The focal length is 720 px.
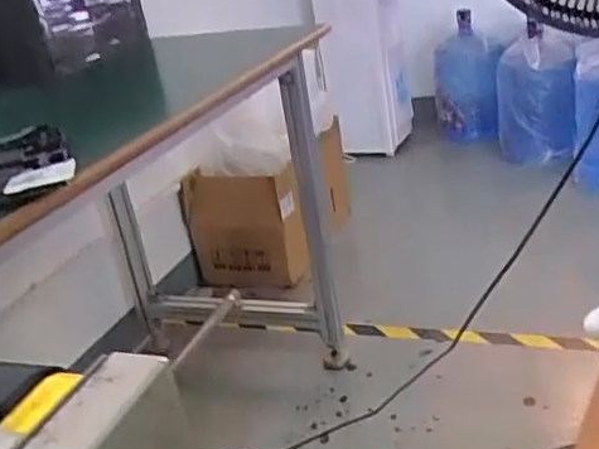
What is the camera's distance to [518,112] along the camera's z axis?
2448 millimetres

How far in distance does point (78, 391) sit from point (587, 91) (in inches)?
80.09

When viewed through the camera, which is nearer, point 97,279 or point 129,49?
point 129,49

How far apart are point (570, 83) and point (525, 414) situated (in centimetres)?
132.3

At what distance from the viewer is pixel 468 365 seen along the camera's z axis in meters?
1.55

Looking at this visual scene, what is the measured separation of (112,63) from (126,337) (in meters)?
0.73

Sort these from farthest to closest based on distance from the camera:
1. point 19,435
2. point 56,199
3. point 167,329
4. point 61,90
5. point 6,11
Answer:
point 167,329 → point 61,90 → point 6,11 → point 56,199 → point 19,435

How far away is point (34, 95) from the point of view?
4.108ft

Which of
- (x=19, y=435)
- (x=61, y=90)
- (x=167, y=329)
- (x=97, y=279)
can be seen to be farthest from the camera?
(x=167, y=329)

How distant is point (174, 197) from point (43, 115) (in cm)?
65.9

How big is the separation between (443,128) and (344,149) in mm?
364

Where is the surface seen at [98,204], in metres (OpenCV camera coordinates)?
(-0.408, -0.040, 1.510)

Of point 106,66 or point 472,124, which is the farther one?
point 472,124

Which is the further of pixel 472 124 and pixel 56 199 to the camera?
pixel 472 124

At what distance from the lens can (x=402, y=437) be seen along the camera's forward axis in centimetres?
141.5

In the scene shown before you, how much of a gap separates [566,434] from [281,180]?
2.978ft

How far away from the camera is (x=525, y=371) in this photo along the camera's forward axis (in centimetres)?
151.7

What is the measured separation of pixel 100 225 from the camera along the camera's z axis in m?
1.53

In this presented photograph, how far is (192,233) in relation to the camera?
1946mm

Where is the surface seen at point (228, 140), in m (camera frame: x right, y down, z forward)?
(-0.169, -0.203, 1.762)

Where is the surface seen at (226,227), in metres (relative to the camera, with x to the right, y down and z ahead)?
(-0.186, 0.008, 1.874)

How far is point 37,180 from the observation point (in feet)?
2.14

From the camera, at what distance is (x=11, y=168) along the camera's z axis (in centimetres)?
74.3
